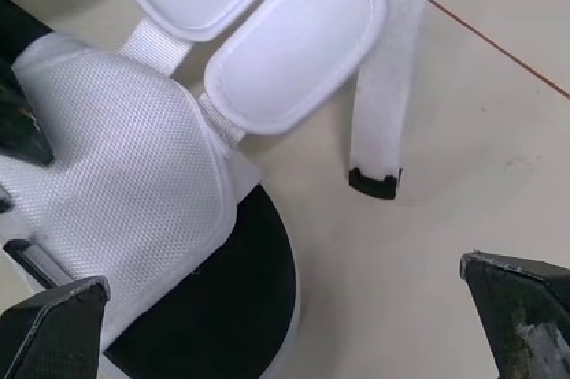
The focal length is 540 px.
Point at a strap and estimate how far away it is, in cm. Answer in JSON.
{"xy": [151, 44], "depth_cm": 19.2}
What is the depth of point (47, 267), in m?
0.16
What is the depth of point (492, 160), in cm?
27.5
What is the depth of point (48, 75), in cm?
16.8
